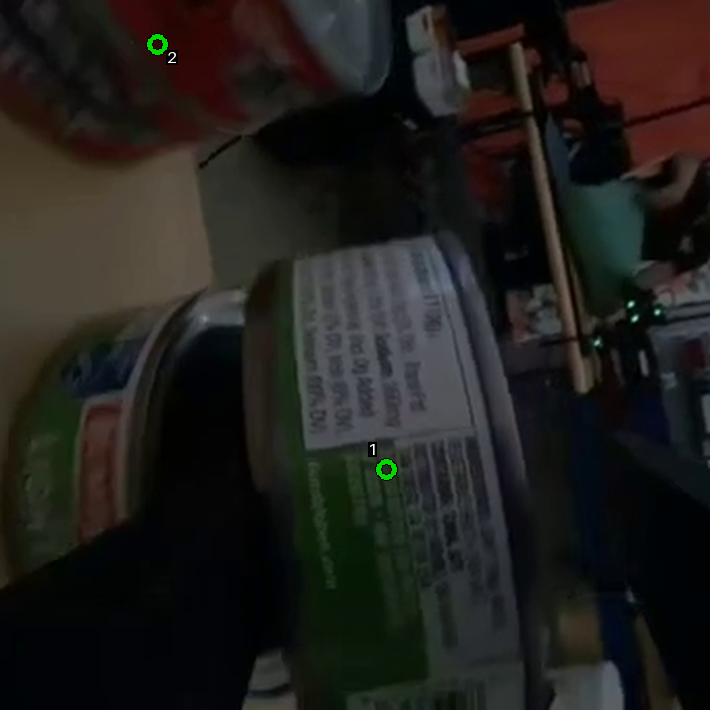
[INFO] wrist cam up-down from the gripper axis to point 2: up: 6.3 cm
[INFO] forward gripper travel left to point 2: 4.0 cm
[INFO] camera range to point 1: 8.3 cm
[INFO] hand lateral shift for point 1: left: 1.0 cm
